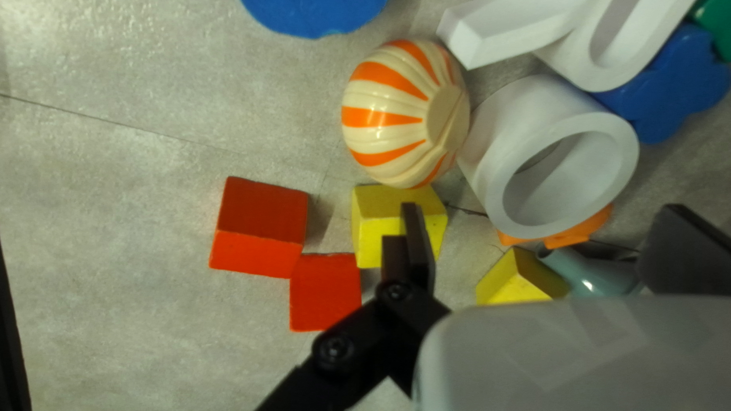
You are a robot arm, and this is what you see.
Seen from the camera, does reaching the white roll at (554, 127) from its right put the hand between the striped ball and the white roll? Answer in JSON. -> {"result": "no"}
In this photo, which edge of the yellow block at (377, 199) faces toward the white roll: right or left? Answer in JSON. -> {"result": "right"}
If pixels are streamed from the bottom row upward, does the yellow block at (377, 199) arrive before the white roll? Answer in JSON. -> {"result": "yes"}
